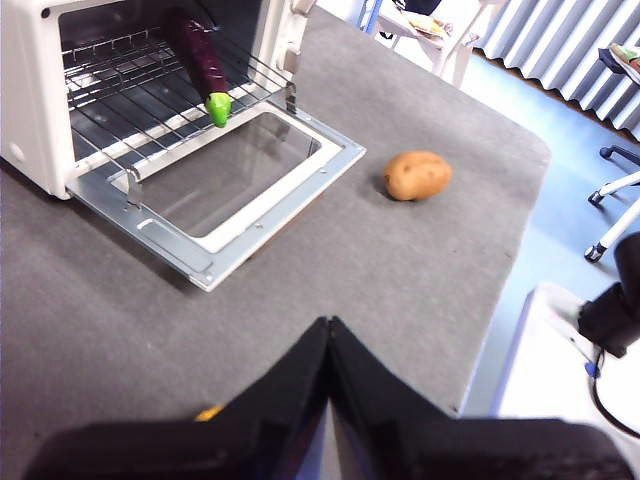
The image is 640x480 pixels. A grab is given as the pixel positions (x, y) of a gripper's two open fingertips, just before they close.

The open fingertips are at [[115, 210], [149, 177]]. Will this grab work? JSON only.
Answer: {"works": true}

